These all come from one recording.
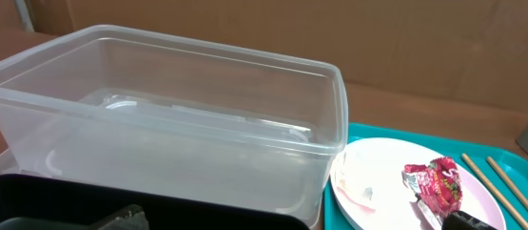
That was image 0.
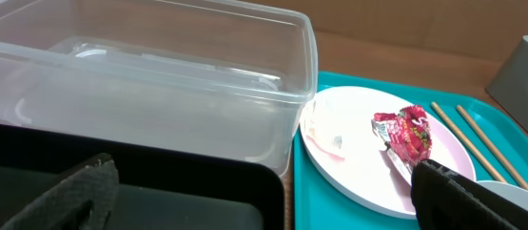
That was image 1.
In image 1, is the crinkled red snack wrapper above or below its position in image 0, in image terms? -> above
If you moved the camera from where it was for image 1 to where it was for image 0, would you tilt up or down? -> up
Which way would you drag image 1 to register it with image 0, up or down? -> down
